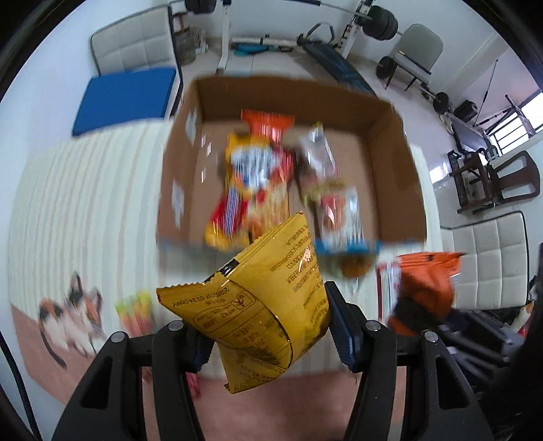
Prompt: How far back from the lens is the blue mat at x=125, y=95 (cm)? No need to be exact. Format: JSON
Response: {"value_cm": 53}

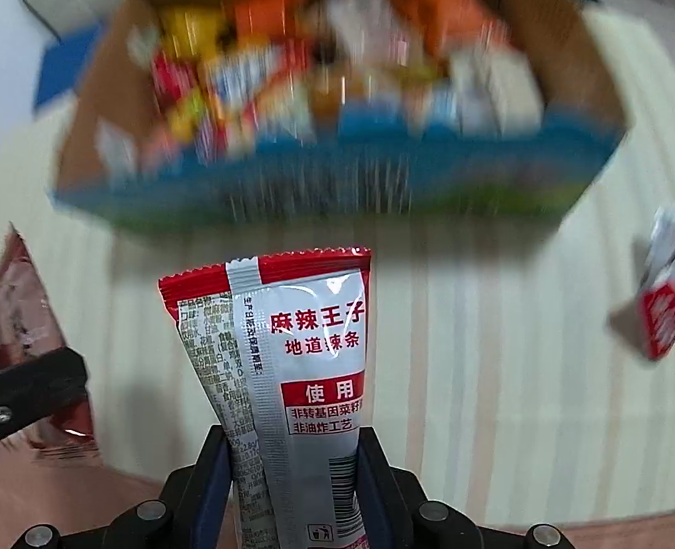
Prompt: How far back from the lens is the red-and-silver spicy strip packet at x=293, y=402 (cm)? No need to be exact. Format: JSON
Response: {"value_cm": 10}

